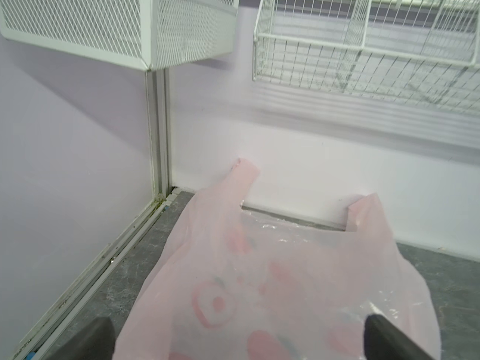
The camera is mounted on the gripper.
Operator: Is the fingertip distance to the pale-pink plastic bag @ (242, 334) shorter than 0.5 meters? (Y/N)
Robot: Y
